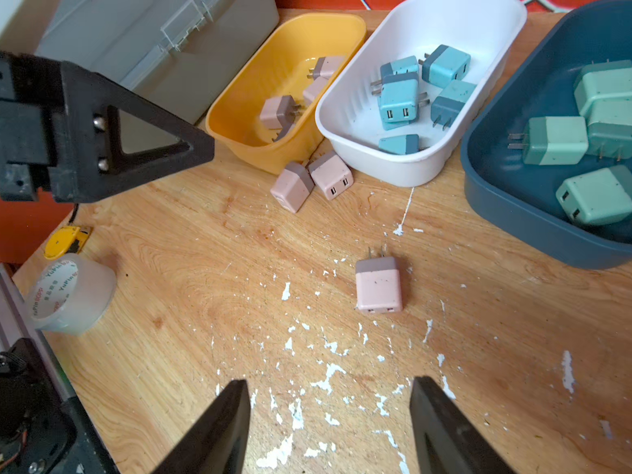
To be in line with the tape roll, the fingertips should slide 33cm left.
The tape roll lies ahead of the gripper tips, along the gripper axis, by 21cm.
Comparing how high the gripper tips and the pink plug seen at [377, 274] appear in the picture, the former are lower.
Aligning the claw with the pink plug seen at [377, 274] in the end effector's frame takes 4cm right and 6cm down.
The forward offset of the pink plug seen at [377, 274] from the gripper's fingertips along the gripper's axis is 15cm.
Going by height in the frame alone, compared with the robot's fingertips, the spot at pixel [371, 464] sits lower.
